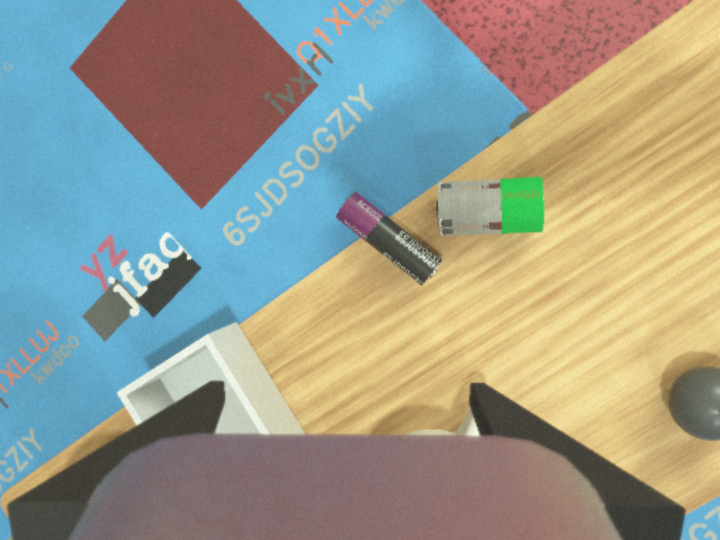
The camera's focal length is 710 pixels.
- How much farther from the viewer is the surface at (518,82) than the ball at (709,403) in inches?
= 25.3
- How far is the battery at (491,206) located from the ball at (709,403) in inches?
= 6.4
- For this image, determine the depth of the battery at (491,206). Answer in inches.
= 16.4
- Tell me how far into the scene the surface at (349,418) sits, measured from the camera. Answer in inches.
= 18.7
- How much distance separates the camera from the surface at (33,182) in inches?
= 19.9
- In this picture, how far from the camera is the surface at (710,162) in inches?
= 16.7
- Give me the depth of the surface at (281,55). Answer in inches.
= 18.4
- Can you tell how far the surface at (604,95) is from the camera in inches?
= 17.0
